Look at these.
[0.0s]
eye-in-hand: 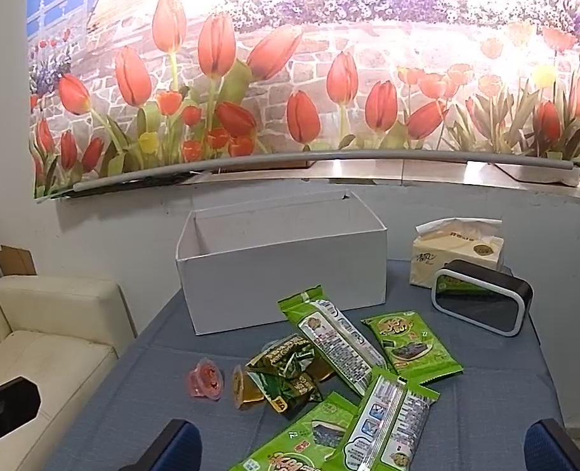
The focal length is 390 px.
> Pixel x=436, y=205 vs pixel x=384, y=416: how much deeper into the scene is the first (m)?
0.380 m
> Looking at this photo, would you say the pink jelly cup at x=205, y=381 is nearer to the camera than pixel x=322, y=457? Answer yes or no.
no
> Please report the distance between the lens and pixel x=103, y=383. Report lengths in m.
0.462 m
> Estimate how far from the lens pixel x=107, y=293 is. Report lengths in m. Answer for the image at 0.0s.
0.990 m
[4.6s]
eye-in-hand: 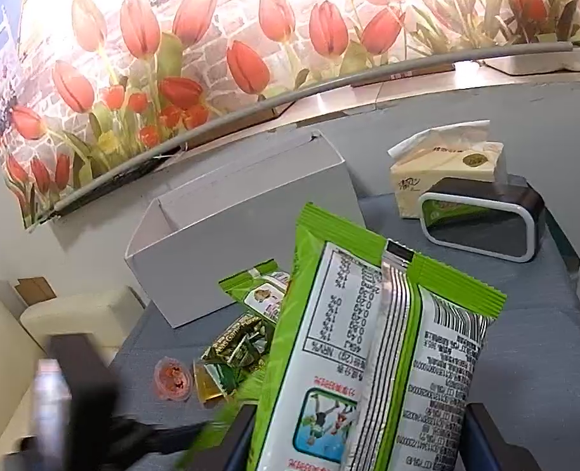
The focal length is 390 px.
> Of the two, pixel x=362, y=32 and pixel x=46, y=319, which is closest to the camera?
pixel x=362, y=32
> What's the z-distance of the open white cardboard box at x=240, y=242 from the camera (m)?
0.458 m
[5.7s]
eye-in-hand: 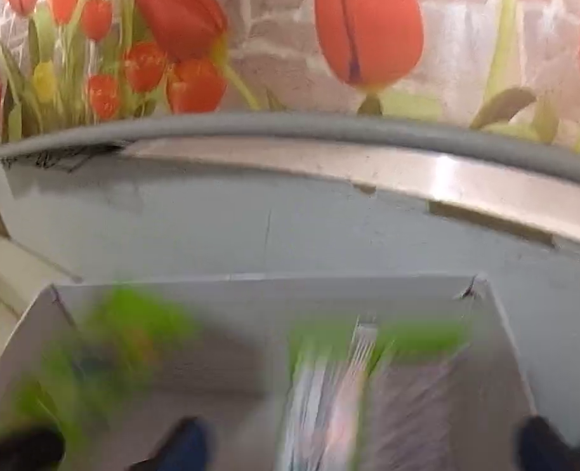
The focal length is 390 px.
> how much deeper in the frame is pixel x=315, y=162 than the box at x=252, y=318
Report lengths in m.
0.078 m
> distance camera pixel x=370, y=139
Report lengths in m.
0.225 m
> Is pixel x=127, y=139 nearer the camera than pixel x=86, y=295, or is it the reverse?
pixel x=86, y=295
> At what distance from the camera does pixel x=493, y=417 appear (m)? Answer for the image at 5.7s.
0.158 m
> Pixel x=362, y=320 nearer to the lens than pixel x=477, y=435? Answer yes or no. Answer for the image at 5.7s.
no
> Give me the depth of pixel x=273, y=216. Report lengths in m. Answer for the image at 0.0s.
0.703 m
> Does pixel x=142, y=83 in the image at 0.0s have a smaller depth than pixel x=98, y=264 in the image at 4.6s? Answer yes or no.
yes
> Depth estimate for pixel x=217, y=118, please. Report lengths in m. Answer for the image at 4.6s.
0.675 m
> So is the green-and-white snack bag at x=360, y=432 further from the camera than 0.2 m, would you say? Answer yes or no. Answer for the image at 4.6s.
no
